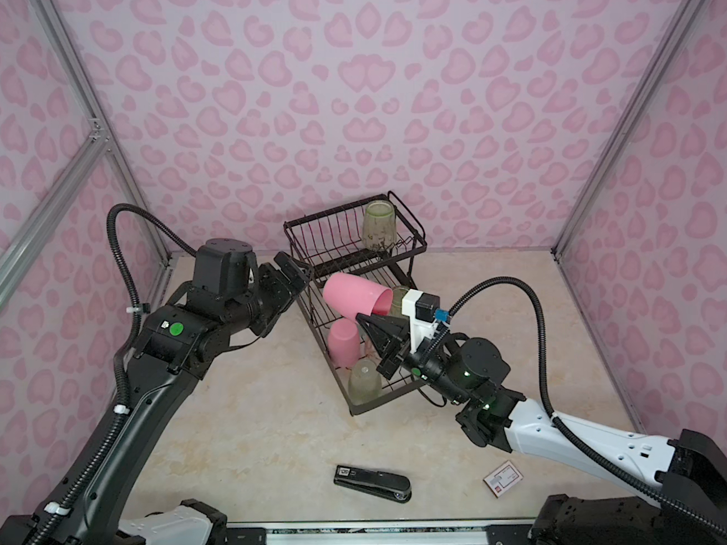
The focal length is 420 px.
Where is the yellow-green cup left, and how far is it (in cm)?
(379, 216), 91.2 cm
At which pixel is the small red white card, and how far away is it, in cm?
(506, 476), 82.2 cm
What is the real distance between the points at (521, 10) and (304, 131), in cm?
50.0
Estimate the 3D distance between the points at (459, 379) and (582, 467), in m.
0.176
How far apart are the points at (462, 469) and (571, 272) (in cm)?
71.2
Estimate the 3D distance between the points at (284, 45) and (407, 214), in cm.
43.4
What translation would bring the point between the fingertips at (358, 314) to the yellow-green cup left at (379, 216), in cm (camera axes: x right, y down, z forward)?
5.7, -20.0, 23.9
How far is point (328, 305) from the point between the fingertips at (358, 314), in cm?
7.5
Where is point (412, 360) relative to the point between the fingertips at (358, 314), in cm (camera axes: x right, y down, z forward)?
7.9, 6.6, -5.0
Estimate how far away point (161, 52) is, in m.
0.844
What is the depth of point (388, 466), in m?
0.843
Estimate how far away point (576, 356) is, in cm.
101.3
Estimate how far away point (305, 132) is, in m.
0.984
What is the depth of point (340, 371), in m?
0.949
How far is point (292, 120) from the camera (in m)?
0.963
